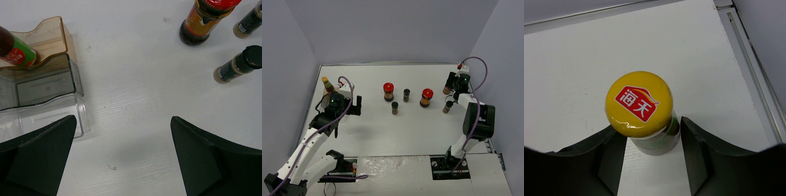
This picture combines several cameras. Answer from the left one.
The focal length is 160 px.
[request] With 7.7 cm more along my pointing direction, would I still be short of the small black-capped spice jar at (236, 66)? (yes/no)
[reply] yes
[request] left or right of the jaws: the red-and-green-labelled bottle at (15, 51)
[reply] left
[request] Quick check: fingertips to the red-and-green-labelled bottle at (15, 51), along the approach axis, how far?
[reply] 17.0 cm
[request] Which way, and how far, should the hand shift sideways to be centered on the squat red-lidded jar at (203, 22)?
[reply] 13.7 cm to the right
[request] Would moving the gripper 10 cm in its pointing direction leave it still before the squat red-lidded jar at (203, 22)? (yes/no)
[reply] yes
